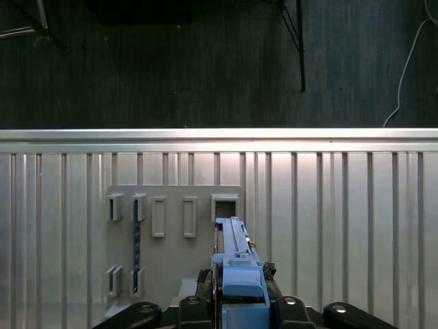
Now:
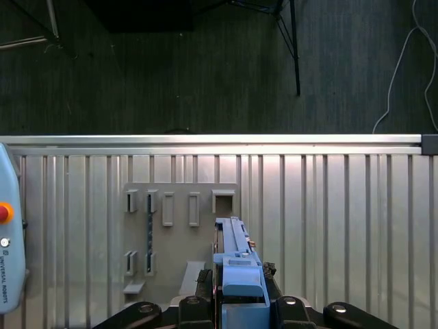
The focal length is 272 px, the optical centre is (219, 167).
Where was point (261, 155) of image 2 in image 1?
[269, 153]
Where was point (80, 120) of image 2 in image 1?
[72, 117]
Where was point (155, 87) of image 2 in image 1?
[151, 82]
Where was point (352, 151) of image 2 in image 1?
[376, 147]
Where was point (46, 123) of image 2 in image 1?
[36, 120]
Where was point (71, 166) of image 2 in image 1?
[45, 166]
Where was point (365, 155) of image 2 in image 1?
[392, 153]
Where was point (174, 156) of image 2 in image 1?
[167, 154]
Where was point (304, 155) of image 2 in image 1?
[320, 153]
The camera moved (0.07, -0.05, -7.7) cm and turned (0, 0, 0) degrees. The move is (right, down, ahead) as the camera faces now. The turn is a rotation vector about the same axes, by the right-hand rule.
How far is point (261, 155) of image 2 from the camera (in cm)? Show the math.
In image 1: (269, 153)
Lens distortion: small
With the camera's turn undone = (269, 153) rotated by (0, 0, 0) degrees = (269, 153)
Shift in x = 269 - 261 = 8 px, too small to triangulate
Depth by eye ≈ 50.0 cm
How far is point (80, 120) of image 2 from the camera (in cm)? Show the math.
In image 1: (72, 117)
Lens distortion: small
With the camera's turn undone = (72, 117) rotated by (0, 0, 0) degrees = (72, 117)
Shift in x = 72 - 80 = -8 px, too small to triangulate
Depth by eye ≈ 131.6 cm
